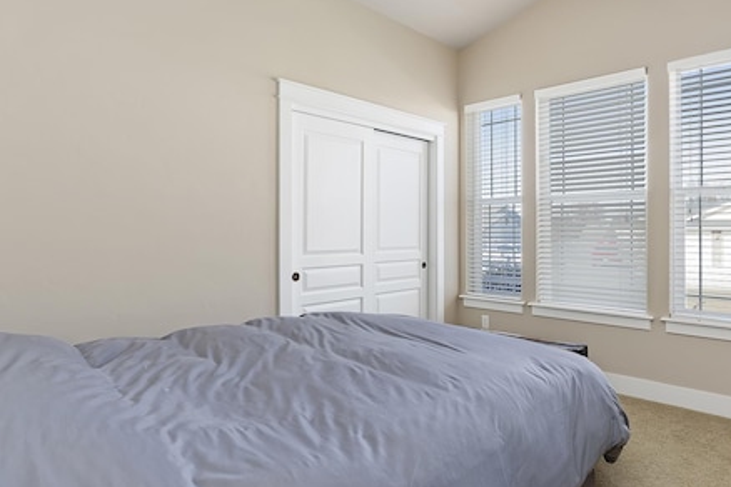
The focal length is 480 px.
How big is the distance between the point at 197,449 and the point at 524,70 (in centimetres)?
364

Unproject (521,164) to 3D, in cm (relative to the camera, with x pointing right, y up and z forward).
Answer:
(128, 65, 379)

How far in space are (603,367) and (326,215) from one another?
88.9 inches

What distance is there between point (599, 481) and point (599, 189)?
80.6 inches

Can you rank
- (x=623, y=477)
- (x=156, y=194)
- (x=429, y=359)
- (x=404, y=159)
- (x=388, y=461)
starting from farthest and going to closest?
(x=404, y=159) → (x=156, y=194) → (x=623, y=477) → (x=429, y=359) → (x=388, y=461)

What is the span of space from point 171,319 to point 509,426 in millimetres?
1984

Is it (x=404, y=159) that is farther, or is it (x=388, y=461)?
(x=404, y=159)

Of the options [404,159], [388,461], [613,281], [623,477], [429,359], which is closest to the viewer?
[388,461]

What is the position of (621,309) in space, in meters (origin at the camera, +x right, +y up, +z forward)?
(1.82, -0.47, 3.21)

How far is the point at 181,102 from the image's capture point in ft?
8.92

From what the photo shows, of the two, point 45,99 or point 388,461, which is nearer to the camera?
point 388,461

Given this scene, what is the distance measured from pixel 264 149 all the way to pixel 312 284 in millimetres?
933

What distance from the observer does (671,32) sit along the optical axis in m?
2.91

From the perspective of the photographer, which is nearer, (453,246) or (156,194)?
(156,194)

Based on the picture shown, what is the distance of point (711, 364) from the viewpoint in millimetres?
2778

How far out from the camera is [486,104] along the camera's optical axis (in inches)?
158

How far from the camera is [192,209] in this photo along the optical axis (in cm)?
277

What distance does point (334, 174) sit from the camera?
11.2 ft

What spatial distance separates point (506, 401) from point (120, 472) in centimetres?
96

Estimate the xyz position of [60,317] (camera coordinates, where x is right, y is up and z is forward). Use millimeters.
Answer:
(-1352, -334, 2387)

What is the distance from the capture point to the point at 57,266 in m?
2.38

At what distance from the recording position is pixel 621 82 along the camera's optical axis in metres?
3.15

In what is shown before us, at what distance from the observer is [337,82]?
3.38m
